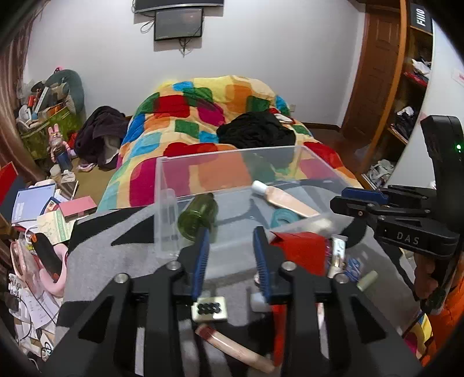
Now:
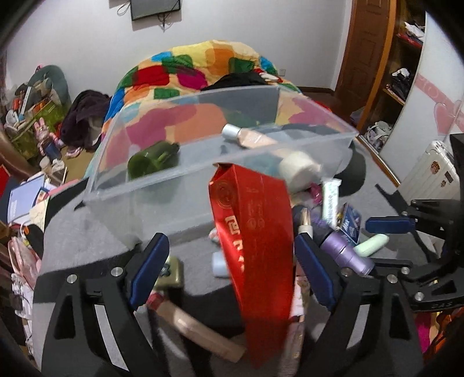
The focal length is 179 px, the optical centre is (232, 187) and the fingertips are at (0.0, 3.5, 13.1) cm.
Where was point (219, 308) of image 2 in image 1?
[255, 334]
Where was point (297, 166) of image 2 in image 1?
[317, 228]
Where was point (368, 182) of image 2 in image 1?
[368, 234]
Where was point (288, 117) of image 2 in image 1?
[305, 172]
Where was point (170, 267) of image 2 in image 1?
[220, 306]
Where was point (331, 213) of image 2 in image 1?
[339, 263]
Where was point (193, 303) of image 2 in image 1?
[236, 331]
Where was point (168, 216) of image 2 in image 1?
[212, 263]
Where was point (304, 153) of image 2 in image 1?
[325, 219]
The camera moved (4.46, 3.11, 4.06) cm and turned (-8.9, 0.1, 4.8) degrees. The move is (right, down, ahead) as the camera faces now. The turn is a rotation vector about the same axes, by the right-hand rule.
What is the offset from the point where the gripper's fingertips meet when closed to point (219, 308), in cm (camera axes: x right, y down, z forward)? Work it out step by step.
Same point in image 1: (255, 334)
Lens distortion: too large to triangulate
Depth by eye ≈ 11.3 cm
Right of the camera ≈ -1.0 cm
Down from the camera ≈ 9.2 cm
Offset = (right, down, depth) - fingertips = (-1.0, 9.2, 11.3) - (0.0, 3.5, 13.1) = (-1.0, 5.7, -1.8) cm
Between the fingers? no
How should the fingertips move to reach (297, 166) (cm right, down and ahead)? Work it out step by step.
Same point in image 1: (317, 228)
Lens distortion: too large to triangulate
Depth by eye ≈ 16.1 cm
Right of the camera ≈ 6.2 cm
Down from the camera ≈ -2.0 cm
Offset = (right, down, depth) - fingertips = (6.2, -2.0, 16.1) - (0.0, 3.5, 13.1) = (6.2, -5.5, 3.0) cm
Between the fingers? no
